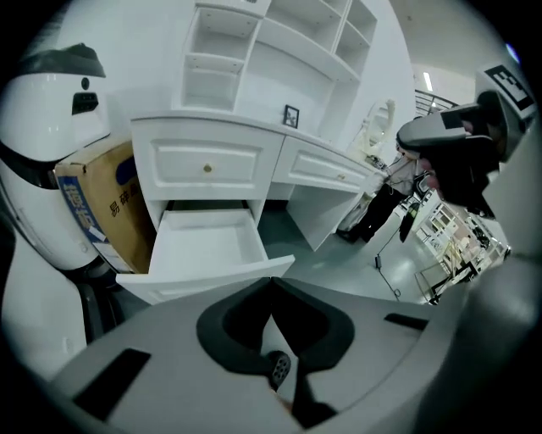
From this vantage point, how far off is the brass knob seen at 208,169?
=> 0.291 metres
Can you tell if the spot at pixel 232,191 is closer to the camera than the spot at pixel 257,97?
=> yes
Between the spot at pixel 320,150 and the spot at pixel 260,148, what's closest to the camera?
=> the spot at pixel 260,148
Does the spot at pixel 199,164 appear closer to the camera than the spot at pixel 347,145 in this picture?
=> yes
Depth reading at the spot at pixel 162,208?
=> 0.411 metres
